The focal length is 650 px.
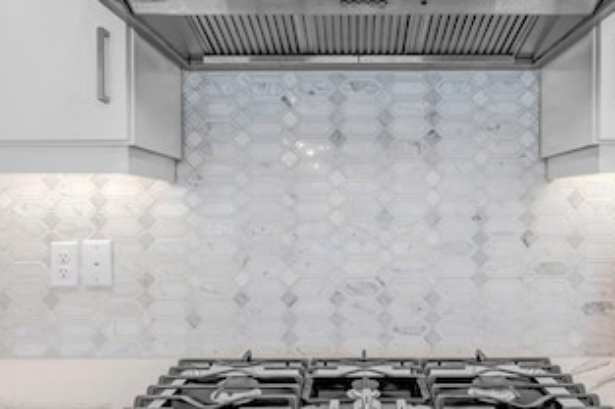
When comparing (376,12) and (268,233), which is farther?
(268,233)

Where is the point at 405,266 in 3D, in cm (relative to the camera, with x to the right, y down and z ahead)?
(26, 16, 165)

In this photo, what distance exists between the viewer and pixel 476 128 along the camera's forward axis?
164 cm

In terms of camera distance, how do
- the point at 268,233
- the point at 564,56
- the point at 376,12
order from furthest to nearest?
the point at 268,233 → the point at 564,56 → the point at 376,12

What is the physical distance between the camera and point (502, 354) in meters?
1.62

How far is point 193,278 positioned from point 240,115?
17.2 inches

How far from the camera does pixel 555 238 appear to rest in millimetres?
1616

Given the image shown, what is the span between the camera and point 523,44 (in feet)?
4.87

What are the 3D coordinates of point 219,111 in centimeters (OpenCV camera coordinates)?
(-22, -24, 169)

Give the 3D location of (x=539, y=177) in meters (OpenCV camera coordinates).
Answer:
(0.60, -0.07, 1.62)

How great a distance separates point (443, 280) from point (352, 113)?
0.49 m

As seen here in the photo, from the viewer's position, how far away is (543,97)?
1.58m

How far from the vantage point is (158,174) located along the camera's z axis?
154cm

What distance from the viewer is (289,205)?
1.68 m

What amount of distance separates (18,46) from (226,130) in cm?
53

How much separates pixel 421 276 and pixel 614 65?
694mm

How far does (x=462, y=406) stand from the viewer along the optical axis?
1.23 m

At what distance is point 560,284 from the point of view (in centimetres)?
161

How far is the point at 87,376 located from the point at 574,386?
110cm

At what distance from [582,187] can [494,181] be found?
0.74 ft

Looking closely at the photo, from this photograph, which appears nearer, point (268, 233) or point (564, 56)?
point (564, 56)

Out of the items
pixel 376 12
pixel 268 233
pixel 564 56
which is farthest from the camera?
pixel 268 233
